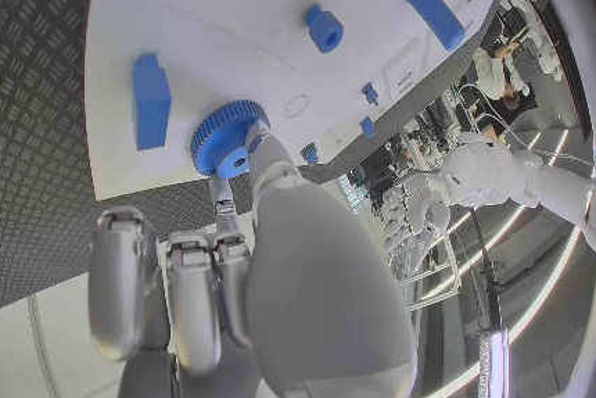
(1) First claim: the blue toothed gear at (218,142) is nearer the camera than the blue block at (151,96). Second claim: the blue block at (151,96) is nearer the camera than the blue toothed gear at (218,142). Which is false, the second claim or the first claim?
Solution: The first claim.
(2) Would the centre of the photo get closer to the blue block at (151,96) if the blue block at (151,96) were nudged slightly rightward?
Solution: Yes.
